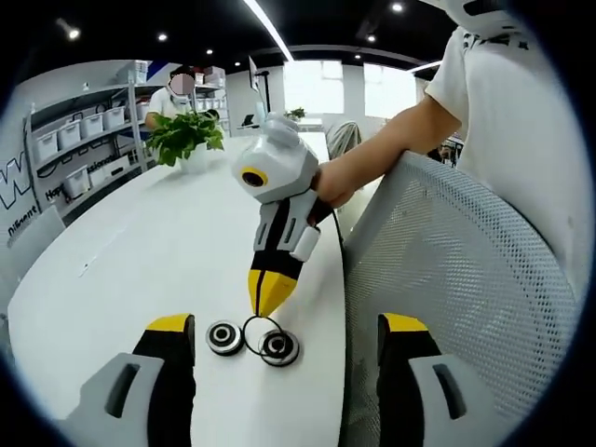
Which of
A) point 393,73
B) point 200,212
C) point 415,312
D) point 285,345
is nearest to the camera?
point 415,312

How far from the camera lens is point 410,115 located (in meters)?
0.227

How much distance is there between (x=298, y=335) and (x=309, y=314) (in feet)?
0.109

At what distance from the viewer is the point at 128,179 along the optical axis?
6.134 ft

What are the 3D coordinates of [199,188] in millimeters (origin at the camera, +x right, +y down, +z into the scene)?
(-326, -135, 613)

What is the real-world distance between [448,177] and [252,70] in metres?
2.214

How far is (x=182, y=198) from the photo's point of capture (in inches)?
21.79

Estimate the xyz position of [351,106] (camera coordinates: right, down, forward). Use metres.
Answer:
(1.533, -3.290, 4.470)

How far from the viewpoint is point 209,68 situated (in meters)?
3.012

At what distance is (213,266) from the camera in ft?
1.000

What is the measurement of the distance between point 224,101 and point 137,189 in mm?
4149

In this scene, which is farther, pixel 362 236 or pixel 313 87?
pixel 313 87

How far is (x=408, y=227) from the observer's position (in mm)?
211

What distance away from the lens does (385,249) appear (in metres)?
0.242

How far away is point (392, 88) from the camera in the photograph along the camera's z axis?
3.981 m

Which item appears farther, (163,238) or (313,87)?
(313,87)

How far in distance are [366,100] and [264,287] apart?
5.798 meters

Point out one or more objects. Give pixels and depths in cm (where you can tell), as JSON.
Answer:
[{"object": "ring", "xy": [259, 324]}, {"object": "potted plant", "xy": [182, 135], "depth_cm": 65.8}]
